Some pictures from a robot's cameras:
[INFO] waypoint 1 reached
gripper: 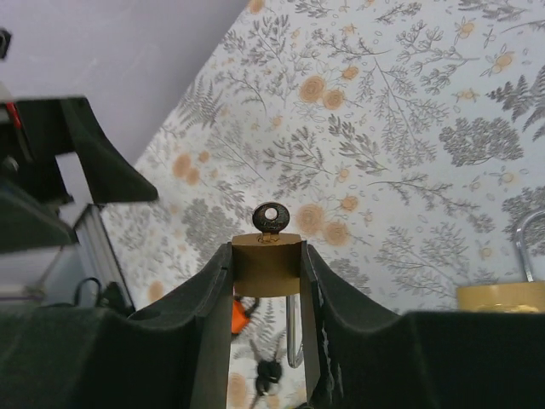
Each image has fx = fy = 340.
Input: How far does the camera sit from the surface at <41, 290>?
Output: 79.4 centimeters
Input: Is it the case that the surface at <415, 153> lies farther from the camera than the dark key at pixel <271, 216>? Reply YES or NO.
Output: YES
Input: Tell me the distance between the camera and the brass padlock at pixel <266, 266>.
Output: 13.9 centimeters
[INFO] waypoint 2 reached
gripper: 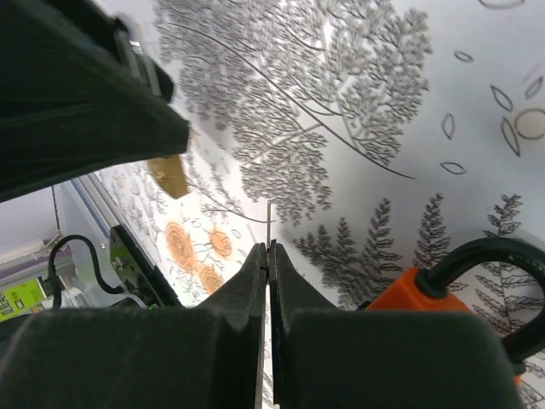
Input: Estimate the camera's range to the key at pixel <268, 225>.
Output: 16.7 centimeters
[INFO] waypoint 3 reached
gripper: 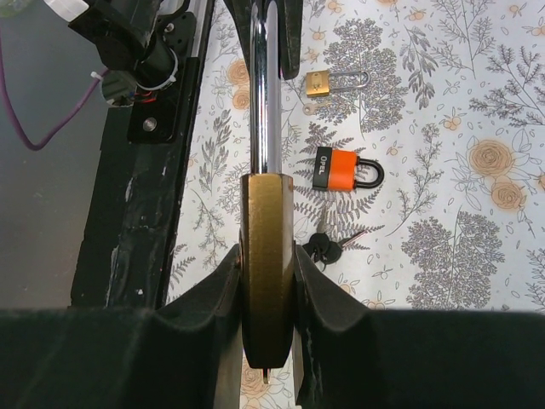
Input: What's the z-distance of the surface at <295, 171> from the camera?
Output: 37.8 centimeters
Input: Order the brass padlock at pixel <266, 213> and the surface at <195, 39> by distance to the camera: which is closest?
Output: the brass padlock at pixel <266, 213>
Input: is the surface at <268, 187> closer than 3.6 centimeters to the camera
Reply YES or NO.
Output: NO
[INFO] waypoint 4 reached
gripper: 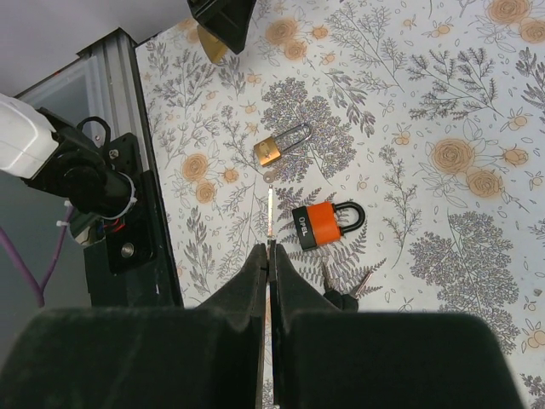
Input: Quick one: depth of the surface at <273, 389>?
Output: 6.6 centimeters
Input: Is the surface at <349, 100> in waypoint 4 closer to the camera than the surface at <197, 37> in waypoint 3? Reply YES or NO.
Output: YES
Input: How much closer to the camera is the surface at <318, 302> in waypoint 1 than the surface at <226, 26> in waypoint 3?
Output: 36.7 centimeters
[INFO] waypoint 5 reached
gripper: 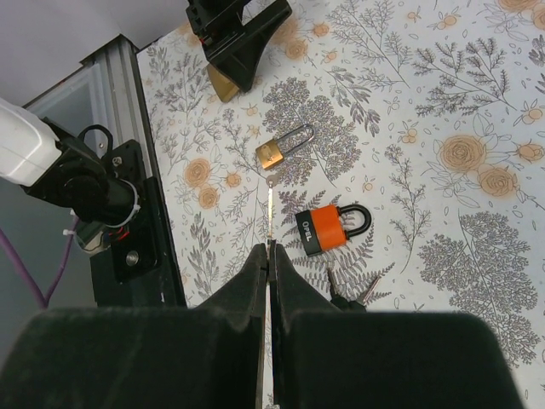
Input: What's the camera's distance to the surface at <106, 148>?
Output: 50.9 centimeters
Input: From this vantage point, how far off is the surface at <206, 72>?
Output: 47.4 centimeters
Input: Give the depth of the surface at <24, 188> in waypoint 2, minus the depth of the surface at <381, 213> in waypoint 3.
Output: -24.8 centimeters
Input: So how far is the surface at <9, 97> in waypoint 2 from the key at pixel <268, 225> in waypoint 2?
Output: 11.1 centimeters
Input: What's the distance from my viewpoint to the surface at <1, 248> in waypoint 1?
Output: 21.9 centimeters
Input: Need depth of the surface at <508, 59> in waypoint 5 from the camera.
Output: 32.9 centimeters
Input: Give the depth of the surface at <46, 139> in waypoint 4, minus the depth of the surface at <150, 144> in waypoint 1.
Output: -33.4 centimeters
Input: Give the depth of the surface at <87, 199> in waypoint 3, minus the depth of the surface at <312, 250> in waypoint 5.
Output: 10.8 centimeters
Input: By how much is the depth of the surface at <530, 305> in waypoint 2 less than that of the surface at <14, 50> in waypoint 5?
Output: 43.9 centimeters
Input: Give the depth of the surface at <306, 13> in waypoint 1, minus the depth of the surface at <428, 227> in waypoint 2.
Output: 38.6 centimeters
